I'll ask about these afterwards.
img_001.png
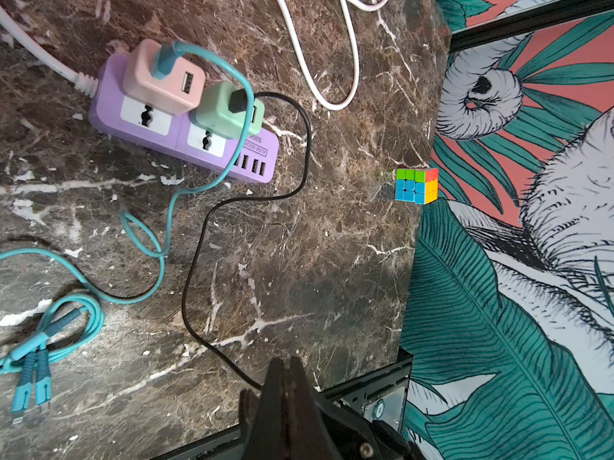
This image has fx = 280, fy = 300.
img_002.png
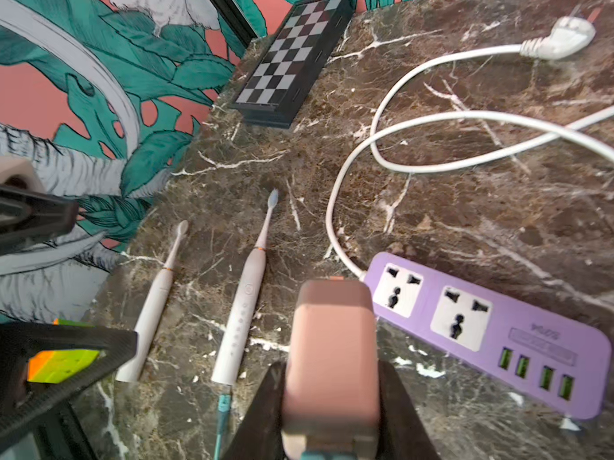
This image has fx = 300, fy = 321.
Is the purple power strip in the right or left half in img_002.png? Right
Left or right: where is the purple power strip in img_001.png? Left
